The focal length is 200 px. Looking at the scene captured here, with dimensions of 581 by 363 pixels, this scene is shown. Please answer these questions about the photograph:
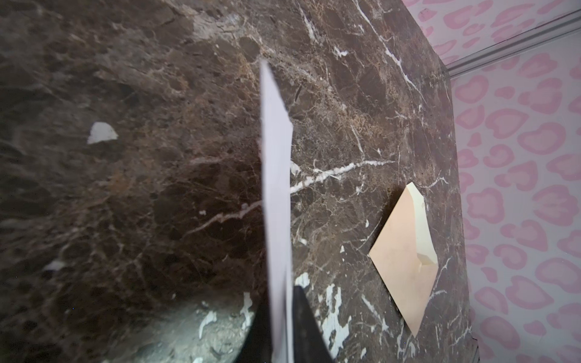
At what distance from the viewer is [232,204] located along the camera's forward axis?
12.5 centimetres

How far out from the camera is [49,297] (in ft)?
0.25

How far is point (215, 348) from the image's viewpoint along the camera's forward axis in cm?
11.2

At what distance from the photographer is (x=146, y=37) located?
0.10 metres

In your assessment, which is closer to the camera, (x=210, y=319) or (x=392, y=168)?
(x=210, y=319)

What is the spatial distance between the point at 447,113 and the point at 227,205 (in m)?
0.63

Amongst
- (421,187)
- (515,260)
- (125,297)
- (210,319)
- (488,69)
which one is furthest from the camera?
(488,69)

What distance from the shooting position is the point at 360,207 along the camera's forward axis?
0.22 m

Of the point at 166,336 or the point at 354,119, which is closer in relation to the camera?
the point at 166,336

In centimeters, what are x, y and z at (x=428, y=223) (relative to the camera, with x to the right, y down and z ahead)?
(26.2, 7.1, 36.4)

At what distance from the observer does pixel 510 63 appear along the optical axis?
1.738 feet

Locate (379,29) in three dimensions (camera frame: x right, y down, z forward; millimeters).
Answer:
(137, -200, 287)

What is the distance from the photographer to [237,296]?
12.3cm

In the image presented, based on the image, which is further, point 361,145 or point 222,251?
point 361,145

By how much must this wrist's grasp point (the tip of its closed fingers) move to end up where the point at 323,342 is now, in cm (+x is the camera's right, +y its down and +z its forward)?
(1.4, -0.4, -3.1)

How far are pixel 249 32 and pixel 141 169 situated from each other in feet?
0.37

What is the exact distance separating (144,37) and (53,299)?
11.3 cm

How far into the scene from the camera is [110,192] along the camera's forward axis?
3.51 inches

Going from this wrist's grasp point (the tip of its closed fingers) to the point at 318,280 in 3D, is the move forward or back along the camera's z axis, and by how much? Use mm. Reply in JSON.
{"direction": "forward", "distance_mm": 76}

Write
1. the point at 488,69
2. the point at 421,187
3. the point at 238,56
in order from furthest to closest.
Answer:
the point at 488,69 → the point at 421,187 → the point at 238,56

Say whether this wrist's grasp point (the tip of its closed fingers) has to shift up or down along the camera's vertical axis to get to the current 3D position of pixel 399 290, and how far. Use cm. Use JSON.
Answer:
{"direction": "down", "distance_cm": 7.7}

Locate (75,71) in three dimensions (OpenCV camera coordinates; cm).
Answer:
(-8.7, -4.3, 8.5)

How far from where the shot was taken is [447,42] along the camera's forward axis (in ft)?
1.67

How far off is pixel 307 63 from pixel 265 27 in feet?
0.15

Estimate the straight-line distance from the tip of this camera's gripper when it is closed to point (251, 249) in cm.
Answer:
4.3

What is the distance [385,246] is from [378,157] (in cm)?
10.1

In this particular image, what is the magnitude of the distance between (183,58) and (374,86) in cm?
23.6
